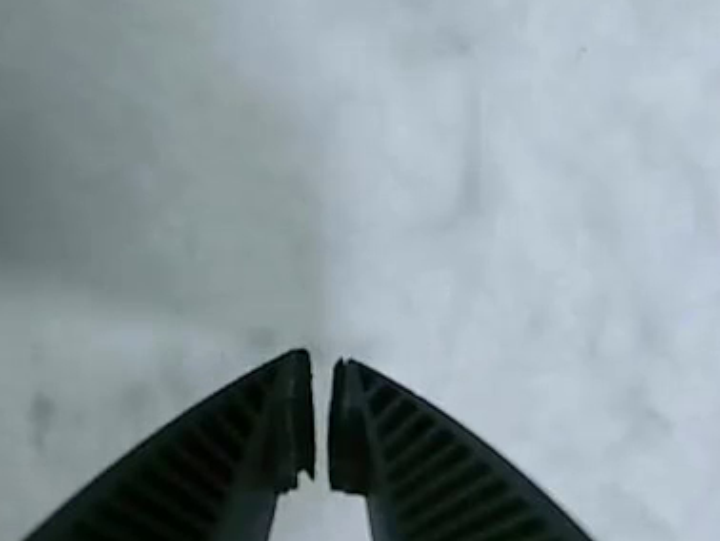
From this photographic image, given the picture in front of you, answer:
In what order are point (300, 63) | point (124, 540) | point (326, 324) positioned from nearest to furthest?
1. point (124, 540)
2. point (300, 63)
3. point (326, 324)

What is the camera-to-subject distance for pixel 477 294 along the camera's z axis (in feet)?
0.430

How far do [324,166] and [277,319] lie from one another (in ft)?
0.089

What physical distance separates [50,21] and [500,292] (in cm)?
7.4

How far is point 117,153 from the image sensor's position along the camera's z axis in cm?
11.9

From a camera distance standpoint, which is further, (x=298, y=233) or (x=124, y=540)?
(x=298, y=233)

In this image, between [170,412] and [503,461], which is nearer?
[503,461]

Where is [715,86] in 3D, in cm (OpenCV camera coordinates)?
(4.6, -2.4, 11.3)

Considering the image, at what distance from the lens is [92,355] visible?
0.138 metres

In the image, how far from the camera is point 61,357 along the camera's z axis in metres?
0.139

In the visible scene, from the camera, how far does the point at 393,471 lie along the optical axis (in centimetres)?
10.5

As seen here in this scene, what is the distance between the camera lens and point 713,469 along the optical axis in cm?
14.9

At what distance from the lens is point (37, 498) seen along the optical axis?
156 mm

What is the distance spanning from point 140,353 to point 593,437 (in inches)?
2.97

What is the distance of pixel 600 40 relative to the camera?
11.0 cm

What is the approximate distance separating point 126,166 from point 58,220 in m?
0.014

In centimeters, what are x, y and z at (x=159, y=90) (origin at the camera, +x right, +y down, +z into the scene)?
(-2.7, -2.4, 11.4)

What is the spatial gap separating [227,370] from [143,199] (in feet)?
0.107

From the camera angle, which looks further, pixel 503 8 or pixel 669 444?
pixel 669 444

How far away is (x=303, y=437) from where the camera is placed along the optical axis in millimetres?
123

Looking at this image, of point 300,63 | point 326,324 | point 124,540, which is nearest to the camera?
point 124,540

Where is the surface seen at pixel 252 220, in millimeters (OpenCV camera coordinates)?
(-16, -7, 125)

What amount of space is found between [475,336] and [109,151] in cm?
6.1
